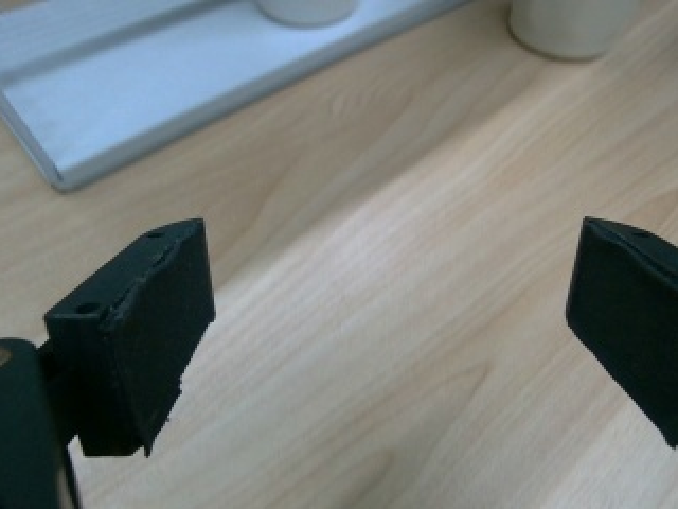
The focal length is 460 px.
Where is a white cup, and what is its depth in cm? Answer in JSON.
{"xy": [571, 28], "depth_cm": 27.2}
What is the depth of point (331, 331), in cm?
17.9
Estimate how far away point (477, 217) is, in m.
0.214
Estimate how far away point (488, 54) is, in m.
0.292
